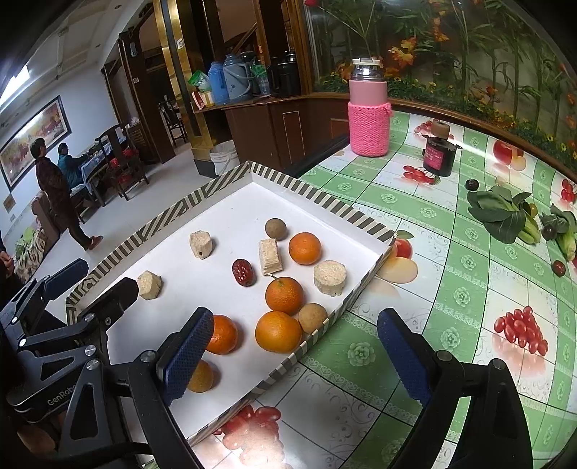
Question: depth from camera for the brown round fruit at pixel [276, 228]
A rough figure will do.
Answer: 227 millimeters

Question: Compare the tan round fruit at pixel [312, 318] with the green tablecloth at pixel [469, 253]: which one is closer to the camera?
Answer: the tan round fruit

Question: Would you say pixel [436, 336] sits under 90 millimeters away from the camera? (yes/no)
Answer: no

Question: Looking at this photo, what's the depth of the pink bottle at pixel [369, 119]? A rough figure will do.
Answer: 319 millimeters

Question: I need to know: is pixel [378, 182] over 800 millimeters from the camera? (yes/no)
Answer: no

Question: Camera-wise, the red date at pixel [243, 272] or the dark jar at pixel [439, 155], which is closer?
Answer: the red date

Question: What distance separates pixel [400, 178] from the camera? A rough figure will do.
Answer: 316 millimeters

Question: nearer the camera? pixel [471, 311] or the white tray at pixel [231, 202]
Answer: pixel [471, 311]

